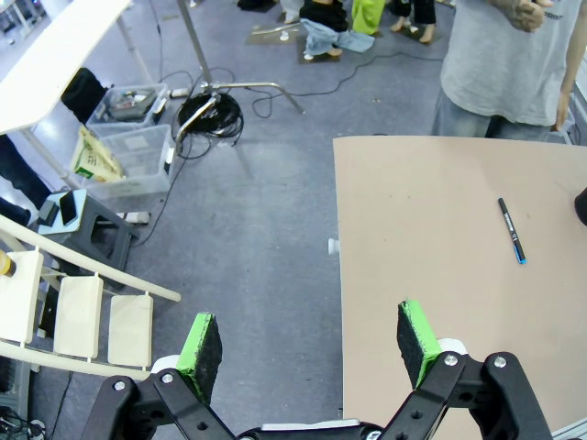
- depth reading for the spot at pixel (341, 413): 1.14 metres.
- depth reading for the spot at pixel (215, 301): 1.41 metres.
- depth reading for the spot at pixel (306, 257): 1.46 metres.
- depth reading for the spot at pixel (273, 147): 1.77 metres.
